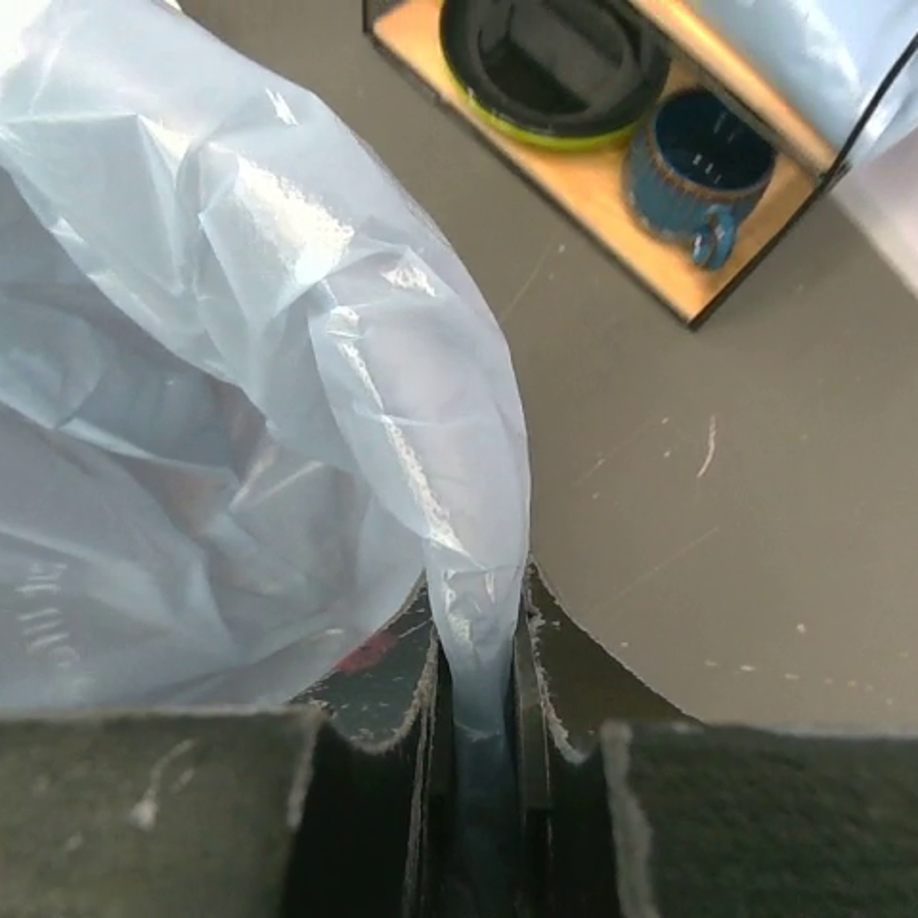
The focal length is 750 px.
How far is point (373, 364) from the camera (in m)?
0.106
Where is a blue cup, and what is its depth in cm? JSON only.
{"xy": [699, 167], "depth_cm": 43.7}
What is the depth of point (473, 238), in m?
0.476
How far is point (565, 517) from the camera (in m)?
0.441
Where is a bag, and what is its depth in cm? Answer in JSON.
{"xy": [152, 526], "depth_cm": 23.6}
